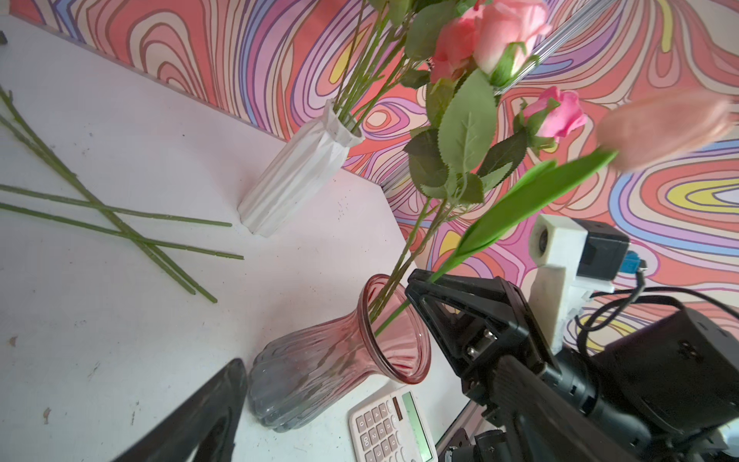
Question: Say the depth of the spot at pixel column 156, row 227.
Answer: 33.7 cm from the camera.

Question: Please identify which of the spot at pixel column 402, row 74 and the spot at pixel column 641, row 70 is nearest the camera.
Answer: The spot at pixel column 402, row 74 is closest.

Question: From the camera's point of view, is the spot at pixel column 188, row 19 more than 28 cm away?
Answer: yes

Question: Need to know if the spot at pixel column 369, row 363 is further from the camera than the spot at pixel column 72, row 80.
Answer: no

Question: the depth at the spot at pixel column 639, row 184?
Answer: Roughly 62.0 cm from the viewpoint.

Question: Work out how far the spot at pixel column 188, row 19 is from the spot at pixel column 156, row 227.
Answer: roughly 35.4 cm

